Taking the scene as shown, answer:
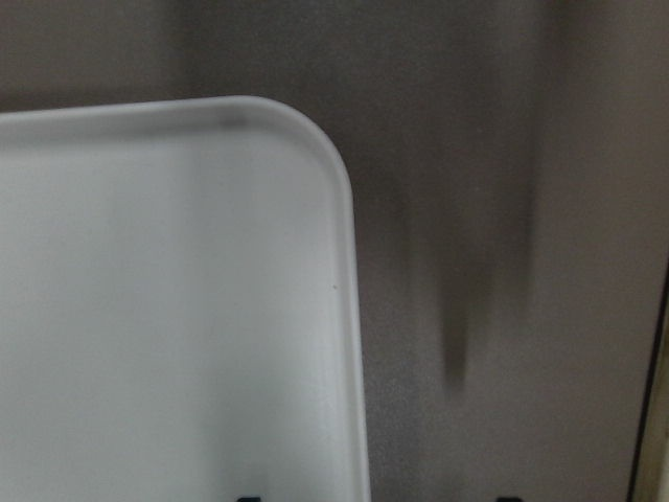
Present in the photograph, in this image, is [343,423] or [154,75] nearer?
[154,75]

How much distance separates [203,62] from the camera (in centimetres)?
16.4

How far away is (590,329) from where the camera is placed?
7.29 inches

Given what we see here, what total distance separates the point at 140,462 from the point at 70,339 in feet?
0.18

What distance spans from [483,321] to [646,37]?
115 millimetres

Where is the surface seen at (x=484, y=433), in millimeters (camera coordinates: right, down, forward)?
(59, 73, 192)

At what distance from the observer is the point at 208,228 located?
6.86 inches

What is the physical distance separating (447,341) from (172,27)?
148mm

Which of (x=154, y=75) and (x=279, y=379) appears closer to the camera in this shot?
(x=154, y=75)

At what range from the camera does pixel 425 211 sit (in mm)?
176

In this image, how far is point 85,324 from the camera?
0.18 metres

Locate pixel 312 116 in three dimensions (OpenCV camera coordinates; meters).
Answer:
(-0.008, -0.046, 0.168)

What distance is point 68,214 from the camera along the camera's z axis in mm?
172

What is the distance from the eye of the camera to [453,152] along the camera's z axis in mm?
172

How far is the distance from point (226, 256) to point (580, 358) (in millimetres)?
141

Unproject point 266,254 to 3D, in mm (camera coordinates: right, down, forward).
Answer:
(-25, 2, 177)

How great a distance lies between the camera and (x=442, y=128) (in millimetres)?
170

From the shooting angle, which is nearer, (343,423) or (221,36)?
(221,36)

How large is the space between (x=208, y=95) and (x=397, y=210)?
0.08 metres

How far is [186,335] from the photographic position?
0.595 ft

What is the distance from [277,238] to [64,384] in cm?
9.9
